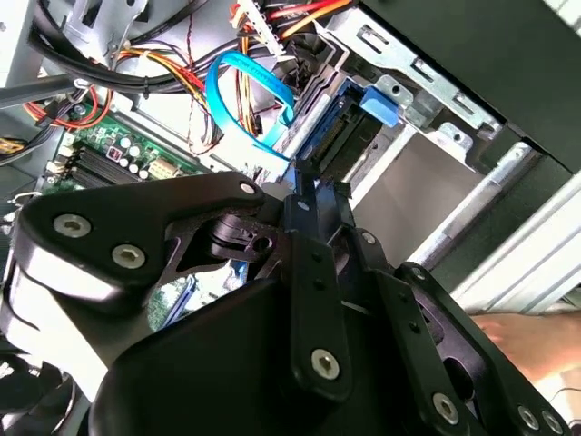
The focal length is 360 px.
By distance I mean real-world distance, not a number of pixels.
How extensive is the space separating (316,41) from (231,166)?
136 mm

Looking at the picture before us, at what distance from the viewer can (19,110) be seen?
304mm

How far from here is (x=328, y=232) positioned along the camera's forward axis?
0.138 meters

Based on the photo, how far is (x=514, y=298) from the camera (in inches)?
16.04

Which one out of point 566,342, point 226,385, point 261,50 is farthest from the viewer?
point 566,342

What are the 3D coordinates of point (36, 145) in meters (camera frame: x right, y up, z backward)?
(-0.212, 0.059, -0.298)

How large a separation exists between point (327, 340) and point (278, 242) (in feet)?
0.140

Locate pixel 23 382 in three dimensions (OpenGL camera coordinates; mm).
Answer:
(-232, -145, -309)

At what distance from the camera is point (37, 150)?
0.319 meters

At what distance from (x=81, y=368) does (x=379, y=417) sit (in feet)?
0.188

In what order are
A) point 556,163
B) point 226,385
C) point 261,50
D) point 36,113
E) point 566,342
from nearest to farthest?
point 226,385 → point 556,163 → point 261,50 → point 36,113 → point 566,342

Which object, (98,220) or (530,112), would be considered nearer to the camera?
(98,220)

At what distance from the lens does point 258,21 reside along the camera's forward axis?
0.409ft

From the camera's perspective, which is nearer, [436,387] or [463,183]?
[436,387]

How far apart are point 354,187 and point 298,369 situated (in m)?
0.127

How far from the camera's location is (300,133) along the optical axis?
0.172 metres

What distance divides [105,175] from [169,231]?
0.267m

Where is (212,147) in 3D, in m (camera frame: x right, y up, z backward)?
(-0.065, 0.059, -0.306)

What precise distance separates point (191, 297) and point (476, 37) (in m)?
0.341

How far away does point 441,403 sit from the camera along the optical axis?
0.221 ft

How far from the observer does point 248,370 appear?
0.065 metres

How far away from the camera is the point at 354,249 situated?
0.397 feet

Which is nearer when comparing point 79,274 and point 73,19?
point 79,274
